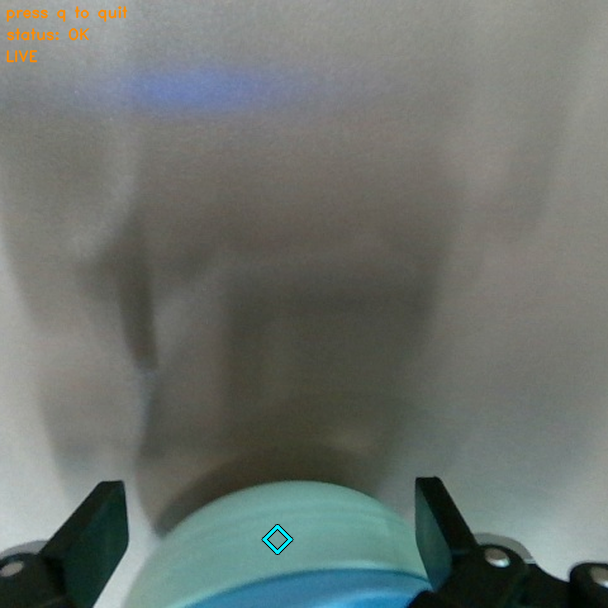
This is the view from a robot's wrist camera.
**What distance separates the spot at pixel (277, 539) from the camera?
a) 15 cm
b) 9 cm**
a

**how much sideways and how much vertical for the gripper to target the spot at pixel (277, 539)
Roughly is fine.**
Right: 0 cm; down: 1 cm.

